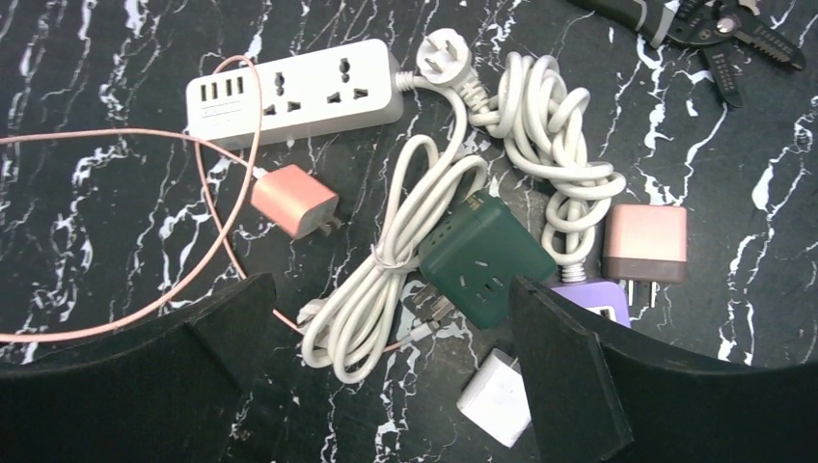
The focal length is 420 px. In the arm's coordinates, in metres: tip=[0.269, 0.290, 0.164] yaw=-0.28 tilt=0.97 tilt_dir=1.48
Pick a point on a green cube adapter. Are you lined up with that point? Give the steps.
Green cube adapter: pixel (485, 258)
Where the gripper would land if lowered straight down: (435, 278)
Offset right in the picture ≈ 0.027 m
Offset up in the picture ≈ 0.010 m
Picture right, in the arm's axes = (cos(yaw), sin(yaw)) = (cos(-0.28), sin(-0.28)) = (0.961, -0.276)
Picture up, in the arm's axes = (-sin(yaw), cos(yaw)) = (0.276, 0.961)
Move = offset right · picture right + offset up · picture up = 0.027 · (0.961, -0.276) + 0.010 · (0.276, 0.961) = (0.029, 0.002) m
Goal = tip + move = (0.269, 0.290) + (0.029, 0.002) = (0.298, 0.292) m
Distance to move = √(0.029² + 0.002²) = 0.029 m
Lined up (within 0.02 m)? 0.029 ≥ 0.02, so no
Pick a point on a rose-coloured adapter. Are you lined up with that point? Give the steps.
Rose-coloured adapter: pixel (644, 244)
Where the gripper would land if lowered straight down: (435, 278)
Offset right in the picture ≈ 0.115 m
Offset up in the picture ≈ 0.017 m
Picture right, in the arm's axes = (cos(yaw), sin(yaw)) = (cos(-0.28), sin(-0.28)) = (0.961, -0.276)
Picture up, in the arm's axes = (-sin(yaw), cos(yaw)) = (0.276, 0.961)
Move = offset right · picture right + offset up · picture up = 0.115 · (0.961, -0.276) + 0.017 · (0.276, 0.961) = (0.115, -0.015) m
Goal = tip + move = (0.269, 0.290) + (0.115, -0.015) = (0.384, 0.275) m
Distance to move = √(0.115² + (-0.015)²) = 0.116 m
Lined up (within 0.02 m)? 0.116 ≥ 0.02, so no
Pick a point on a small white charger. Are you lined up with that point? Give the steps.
Small white charger: pixel (495, 395)
Where the gripper would land if lowered straight down: (435, 278)
Offset right in the picture ≈ 0.028 m
Offset up in the picture ≈ -0.074 m
Picture right, in the arm's axes = (cos(yaw), sin(yaw)) = (cos(-0.28), sin(-0.28)) = (0.961, -0.276)
Picture up, in the arm's axes = (-sin(yaw), cos(yaw)) = (0.276, 0.961)
Move = offset right · picture right + offset up · picture up = 0.028 · (0.961, -0.276) + (-0.074) · (0.276, 0.961) = (0.006, -0.079) m
Goal = tip + move = (0.269, 0.290) + (0.006, -0.079) = (0.275, 0.211) m
Distance to move = √(0.006² + (-0.079)²) = 0.079 m
Lined up (within 0.02 m)? 0.079 ≥ 0.02, so no
